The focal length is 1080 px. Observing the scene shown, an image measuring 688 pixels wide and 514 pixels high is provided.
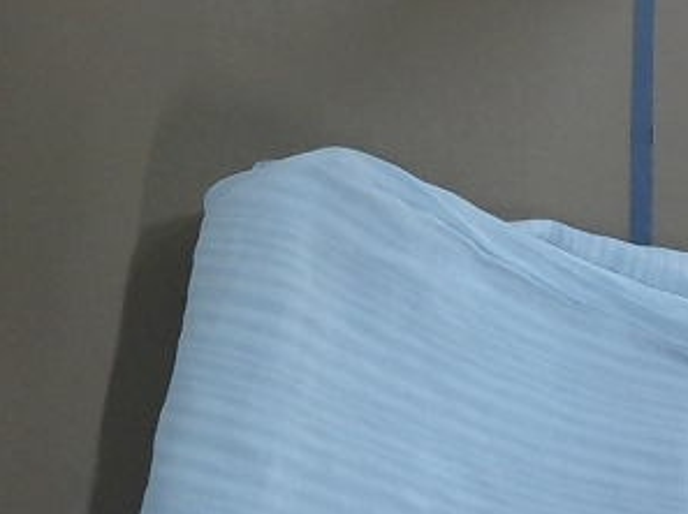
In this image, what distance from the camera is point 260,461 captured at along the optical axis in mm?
278

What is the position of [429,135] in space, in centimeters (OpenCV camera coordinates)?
(2.7, -3.8, 33.9)

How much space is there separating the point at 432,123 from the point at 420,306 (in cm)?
6.2

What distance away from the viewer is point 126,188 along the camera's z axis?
0.29 meters

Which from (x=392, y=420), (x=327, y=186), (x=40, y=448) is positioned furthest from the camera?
(x=392, y=420)

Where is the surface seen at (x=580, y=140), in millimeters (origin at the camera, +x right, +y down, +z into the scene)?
(81, -40, 368)

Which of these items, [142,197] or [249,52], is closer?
[142,197]

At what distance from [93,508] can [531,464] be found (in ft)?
0.43

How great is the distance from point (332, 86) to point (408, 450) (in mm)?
109

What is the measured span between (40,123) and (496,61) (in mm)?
156

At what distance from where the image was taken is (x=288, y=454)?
0.28 metres

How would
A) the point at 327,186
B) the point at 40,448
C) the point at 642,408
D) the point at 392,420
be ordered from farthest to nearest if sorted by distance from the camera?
the point at 642,408
the point at 392,420
the point at 327,186
the point at 40,448

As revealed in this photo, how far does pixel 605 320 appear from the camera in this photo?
0.35 metres

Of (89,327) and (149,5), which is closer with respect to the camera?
(89,327)

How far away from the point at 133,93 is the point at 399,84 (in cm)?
8.8

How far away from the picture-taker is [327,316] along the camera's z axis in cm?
29.1

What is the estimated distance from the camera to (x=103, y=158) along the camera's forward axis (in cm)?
28.5

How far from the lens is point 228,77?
12.17 inches

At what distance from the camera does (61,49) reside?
28.6 centimetres

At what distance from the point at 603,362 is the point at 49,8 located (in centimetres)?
20.1

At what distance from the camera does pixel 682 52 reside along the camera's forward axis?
0.40 m

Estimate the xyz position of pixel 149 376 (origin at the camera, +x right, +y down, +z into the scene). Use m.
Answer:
(-0.050, 0.030, 0.279)

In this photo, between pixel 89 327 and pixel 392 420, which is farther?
pixel 392 420
